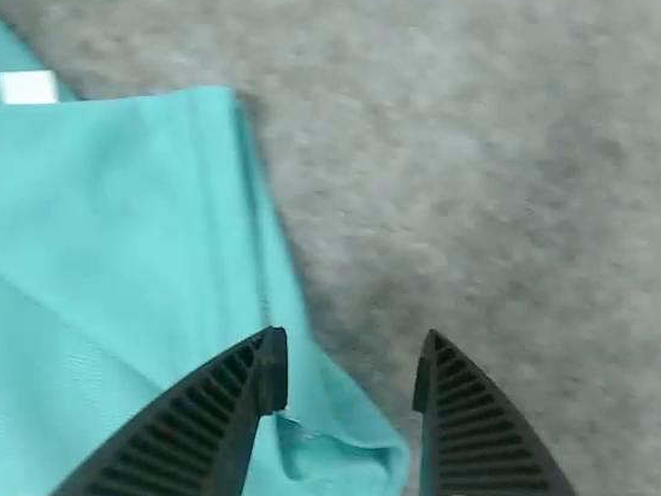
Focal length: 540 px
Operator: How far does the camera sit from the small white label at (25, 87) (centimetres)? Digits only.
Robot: 16.8
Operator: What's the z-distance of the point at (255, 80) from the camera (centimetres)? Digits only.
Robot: 18.3
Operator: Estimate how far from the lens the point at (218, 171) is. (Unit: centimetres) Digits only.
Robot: 17.5
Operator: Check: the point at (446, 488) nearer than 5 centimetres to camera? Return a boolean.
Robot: False
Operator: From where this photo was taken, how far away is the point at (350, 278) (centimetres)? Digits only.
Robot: 18.4
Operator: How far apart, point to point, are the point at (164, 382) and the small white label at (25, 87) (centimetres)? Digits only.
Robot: 10.1
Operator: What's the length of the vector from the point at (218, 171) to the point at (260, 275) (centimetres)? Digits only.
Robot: 3.6
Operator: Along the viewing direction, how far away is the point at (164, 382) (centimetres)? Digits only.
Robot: 16.9
